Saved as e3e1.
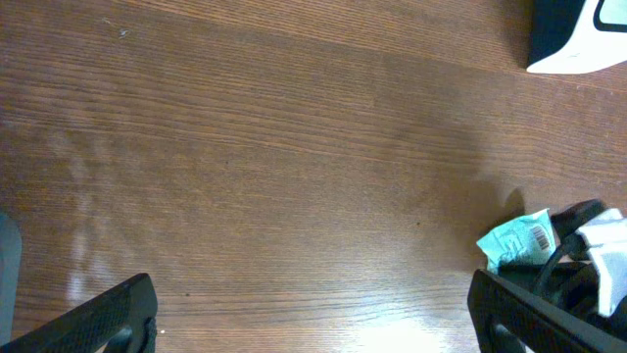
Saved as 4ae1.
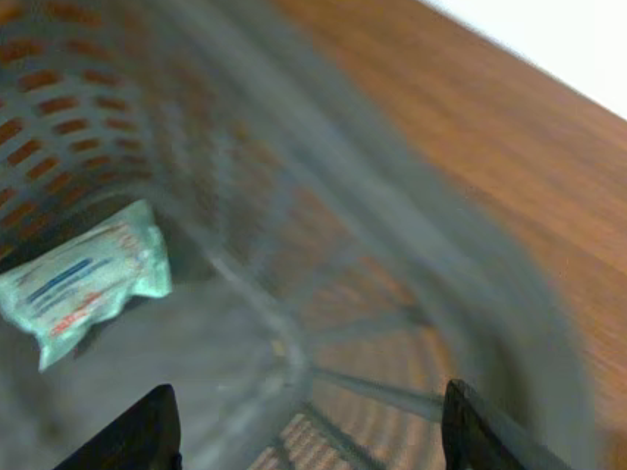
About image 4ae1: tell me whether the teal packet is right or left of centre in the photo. left
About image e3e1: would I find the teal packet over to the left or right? right
